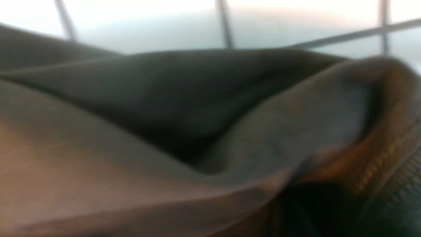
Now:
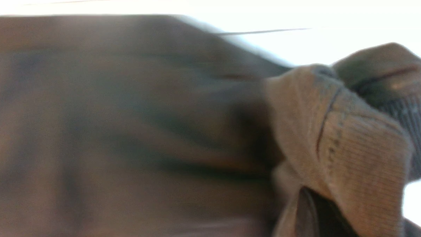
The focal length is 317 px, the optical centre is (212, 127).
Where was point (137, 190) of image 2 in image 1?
out of view
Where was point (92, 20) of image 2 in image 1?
out of view
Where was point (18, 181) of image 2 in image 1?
out of view
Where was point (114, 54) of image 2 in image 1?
out of view
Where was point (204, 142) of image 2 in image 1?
out of view
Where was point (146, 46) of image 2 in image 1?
out of view
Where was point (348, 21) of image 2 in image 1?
out of view
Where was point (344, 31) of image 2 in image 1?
out of view
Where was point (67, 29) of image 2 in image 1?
out of view
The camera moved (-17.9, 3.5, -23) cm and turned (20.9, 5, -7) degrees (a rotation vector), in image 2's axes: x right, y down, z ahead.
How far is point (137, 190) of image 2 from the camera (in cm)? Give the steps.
Same point in image 1: out of view, so can't triangulate
Estimated depth ≈ 26.3 cm
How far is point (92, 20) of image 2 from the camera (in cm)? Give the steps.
Same point in image 1: out of view, so can't triangulate
Estimated depth ≈ 30.1 cm
